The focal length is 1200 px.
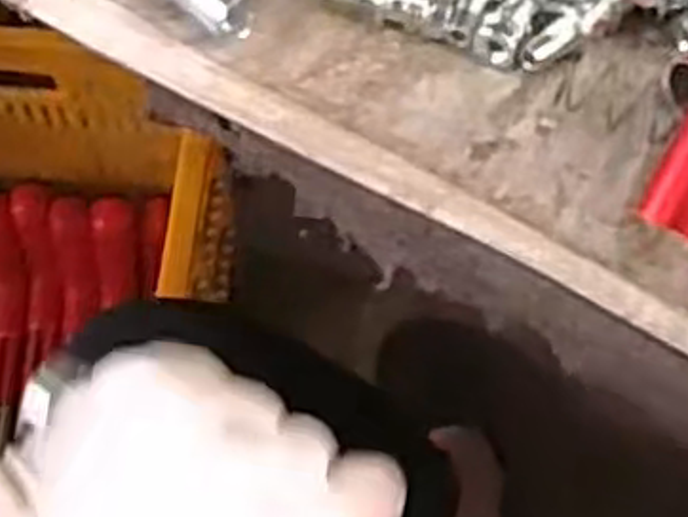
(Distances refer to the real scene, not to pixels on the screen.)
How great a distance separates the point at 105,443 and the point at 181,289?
0.42m

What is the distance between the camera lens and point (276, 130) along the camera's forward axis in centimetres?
48.1

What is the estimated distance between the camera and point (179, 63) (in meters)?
0.50

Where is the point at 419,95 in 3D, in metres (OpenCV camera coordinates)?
(0.031, -0.067, 0.494)

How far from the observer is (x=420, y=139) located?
0.48m

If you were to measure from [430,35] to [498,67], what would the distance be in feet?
0.10

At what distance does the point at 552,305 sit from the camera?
1.486ft

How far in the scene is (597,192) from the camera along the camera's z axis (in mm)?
470

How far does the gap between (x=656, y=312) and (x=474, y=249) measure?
0.07 meters

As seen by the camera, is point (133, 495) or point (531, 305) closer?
point (133, 495)

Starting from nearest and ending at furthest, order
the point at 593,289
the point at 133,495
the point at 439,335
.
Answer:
the point at 133,495
the point at 593,289
the point at 439,335

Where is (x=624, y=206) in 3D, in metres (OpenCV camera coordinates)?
(0.108, -0.020, 0.467)

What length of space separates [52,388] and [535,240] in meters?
0.19

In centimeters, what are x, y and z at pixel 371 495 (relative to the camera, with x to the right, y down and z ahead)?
(0.8, 7.2, 37.1)

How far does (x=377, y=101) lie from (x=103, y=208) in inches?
21.13

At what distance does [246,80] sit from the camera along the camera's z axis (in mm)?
494

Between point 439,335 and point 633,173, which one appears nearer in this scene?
point 633,173

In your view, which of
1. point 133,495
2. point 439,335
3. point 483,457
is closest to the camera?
point 133,495

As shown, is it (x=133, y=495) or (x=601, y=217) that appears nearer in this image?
(x=133, y=495)

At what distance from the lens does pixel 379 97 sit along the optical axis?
492mm

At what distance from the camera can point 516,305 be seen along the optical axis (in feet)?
1.52

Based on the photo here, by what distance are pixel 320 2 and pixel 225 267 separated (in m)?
0.47

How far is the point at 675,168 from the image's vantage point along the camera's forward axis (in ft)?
1.47
